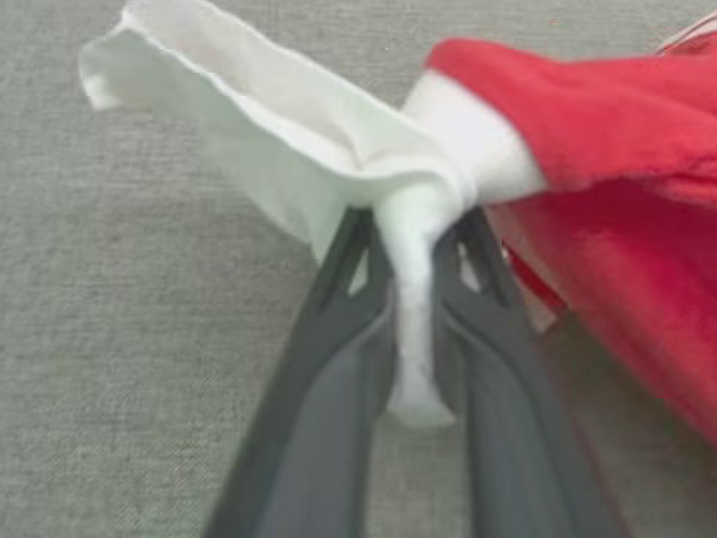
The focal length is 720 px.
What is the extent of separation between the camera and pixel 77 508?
0.506 feet

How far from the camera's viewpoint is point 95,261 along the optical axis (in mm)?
182

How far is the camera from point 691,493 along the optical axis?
16.6cm

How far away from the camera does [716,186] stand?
0.134 metres

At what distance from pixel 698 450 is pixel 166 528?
0.120 metres

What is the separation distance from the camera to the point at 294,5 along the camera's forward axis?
0.790 feet

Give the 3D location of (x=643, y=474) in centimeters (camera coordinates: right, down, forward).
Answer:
(6.5, 4.6, 16.7)

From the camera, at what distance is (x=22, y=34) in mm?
222

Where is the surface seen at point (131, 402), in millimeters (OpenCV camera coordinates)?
(-50, 29, 165)

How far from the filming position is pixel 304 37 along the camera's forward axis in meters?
0.231

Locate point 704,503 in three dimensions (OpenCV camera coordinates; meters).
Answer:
(0.078, 0.052, 0.166)

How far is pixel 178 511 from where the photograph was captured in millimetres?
156

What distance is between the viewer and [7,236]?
18.3cm
